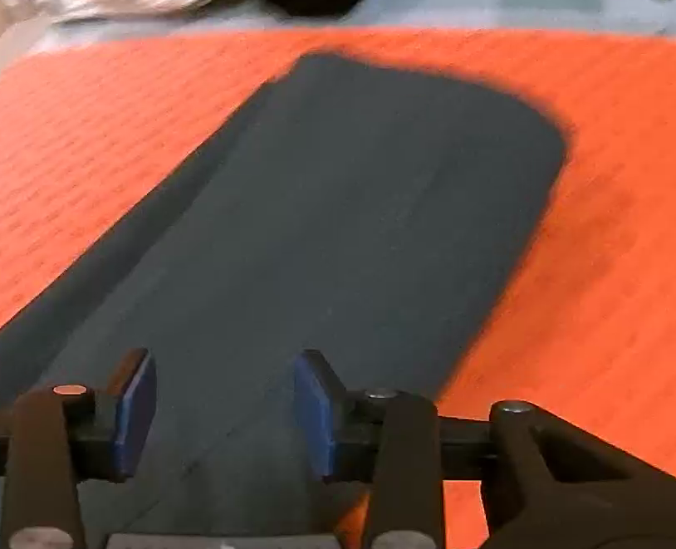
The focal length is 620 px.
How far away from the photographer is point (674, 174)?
0.329 m

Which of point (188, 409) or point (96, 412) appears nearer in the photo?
point (96, 412)

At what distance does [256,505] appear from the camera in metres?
0.239

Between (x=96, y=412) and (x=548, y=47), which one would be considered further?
(x=548, y=47)

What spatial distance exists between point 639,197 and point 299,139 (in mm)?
201

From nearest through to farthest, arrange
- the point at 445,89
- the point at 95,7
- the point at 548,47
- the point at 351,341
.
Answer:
the point at 351,341 → the point at 445,89 → the point at 548,47 → the point at 95,7

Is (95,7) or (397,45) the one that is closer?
(397,45)

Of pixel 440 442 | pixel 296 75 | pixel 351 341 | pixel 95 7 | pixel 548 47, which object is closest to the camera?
pixel 440 442

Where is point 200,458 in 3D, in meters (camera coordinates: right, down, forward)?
(-0.057, 0.081, 0.256)

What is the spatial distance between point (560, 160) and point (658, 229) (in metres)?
0.081

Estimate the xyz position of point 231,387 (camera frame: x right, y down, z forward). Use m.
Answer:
(-0.048, 0.052, 0.278)

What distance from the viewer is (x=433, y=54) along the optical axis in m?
0.435

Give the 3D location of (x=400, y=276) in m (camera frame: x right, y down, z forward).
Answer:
(0.029, 0.001, 0.282)

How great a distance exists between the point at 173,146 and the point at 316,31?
15.8cm

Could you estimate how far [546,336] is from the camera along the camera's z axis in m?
0.291

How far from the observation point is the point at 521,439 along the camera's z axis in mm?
81

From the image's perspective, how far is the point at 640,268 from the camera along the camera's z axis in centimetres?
30.1

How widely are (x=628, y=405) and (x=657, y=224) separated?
0.359 ft

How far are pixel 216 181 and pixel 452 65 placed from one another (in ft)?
0.644

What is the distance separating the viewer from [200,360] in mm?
289

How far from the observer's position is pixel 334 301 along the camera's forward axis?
287 mm

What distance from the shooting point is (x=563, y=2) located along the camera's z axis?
449mm

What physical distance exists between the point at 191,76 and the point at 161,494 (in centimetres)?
34.9
